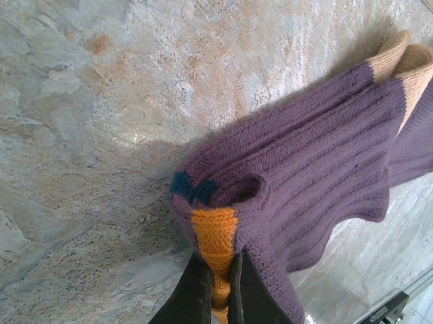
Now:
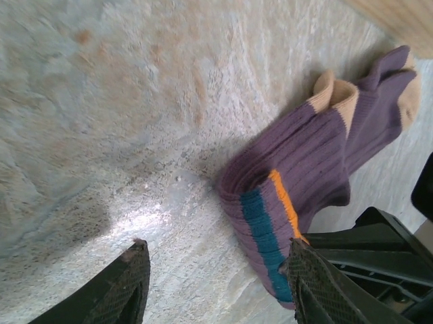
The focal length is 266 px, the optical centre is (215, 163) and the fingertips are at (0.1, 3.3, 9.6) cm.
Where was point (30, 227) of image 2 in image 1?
[13, 277]
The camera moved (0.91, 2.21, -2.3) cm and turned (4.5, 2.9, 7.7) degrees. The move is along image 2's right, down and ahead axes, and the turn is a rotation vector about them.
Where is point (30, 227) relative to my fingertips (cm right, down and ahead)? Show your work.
Same point in image 1: (13, 277)
Lens distortion: small
Without the rotation = (13, 277) rotated by (-4.5, -2.9, -7.7) degrees = (2, 338)
Disparity in y = 338 - 227 = 111 px
Pixels from centre = 338 - 163 = 175 px
Depth = (focal length · move down - pixels from centre · move ahead) / disparity = (266 · 2.21 - 175 · (-2.3)) / 111 = (587.86 - (-402.5)) / 111 = 990.36 / 111 = 8.9 cm
Right of the camera = (x - centre x) · depth / focal length = (30 - 215) · 8.9 / 266 = -6.2 cm
Down from the camera = (y - centre y) · depth / focal length = (227 - 163) · 8.9 / 266 = 2.1 cm
From the fingertips = (right, down, depth) - fingertips = (-6.2, 2.1, 8.9) - (0.1, 3.3, 9.6) = (-6.3, -1.2, -0.7) cm
Between the fingers? no
